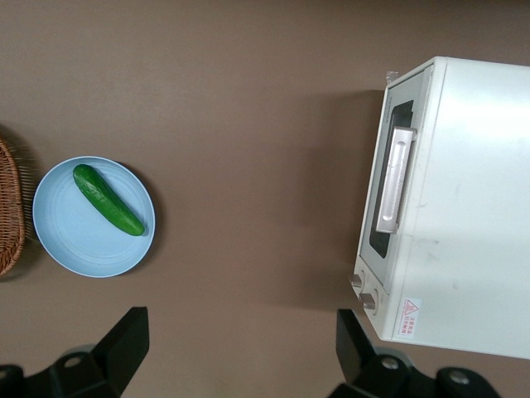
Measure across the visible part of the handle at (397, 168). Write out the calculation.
True span: about 13.2 cm
Edge pixels: (386, 232), (405, 127)
Apparent span = sqrt((405 - 386)^2 + (232 - 127)^2) = 107 px
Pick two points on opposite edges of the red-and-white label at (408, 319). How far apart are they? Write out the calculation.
True span: about 5.3 cm
Edge pixels: (405, 337), (412, 298)
Apparent span = sqrt((412 - 405)^2 + (337 - 298)^2) = 40 px
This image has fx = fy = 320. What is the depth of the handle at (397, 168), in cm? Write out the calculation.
Distance from the camera = focal length * true span / apparent span = 320 * 13.2 / 107 = 39.5 cm
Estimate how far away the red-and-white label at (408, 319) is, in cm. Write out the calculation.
Distance from the camera = focal length * true span / apparent span = 320 * 5.3 / 40 = 42.4 cm
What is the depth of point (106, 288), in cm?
62.7
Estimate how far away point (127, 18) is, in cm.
54.8
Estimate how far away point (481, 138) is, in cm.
37.0
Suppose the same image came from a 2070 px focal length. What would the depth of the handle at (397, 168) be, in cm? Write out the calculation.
Distance from the camera = focal length * true span / apparent span = 2070 * 13.2 / 107 = 255.4 cm
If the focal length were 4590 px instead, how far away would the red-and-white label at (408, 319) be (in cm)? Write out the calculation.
Distance from the camera = focal length * true span / apparent span = 4590 * 5.3 / 40 = 608.2 cm
